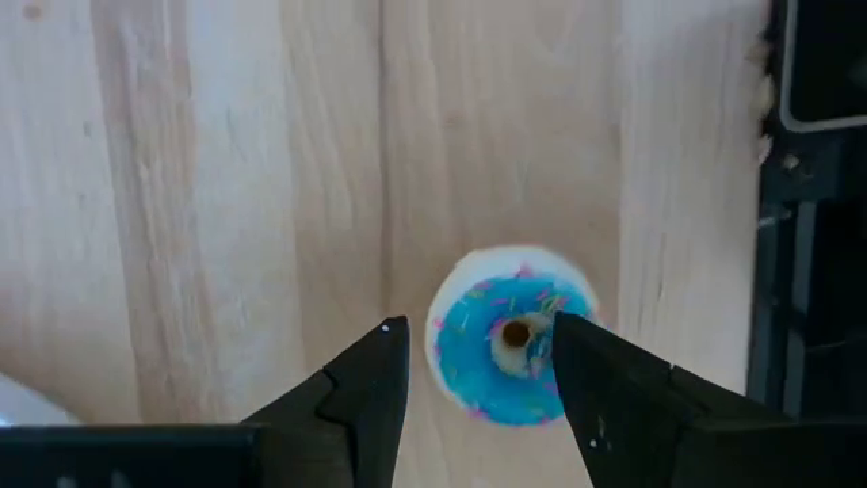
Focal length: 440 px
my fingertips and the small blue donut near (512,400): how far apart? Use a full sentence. Right now, the small blue donut near (512,400) is 2.4 centimeters from the gripper tips.
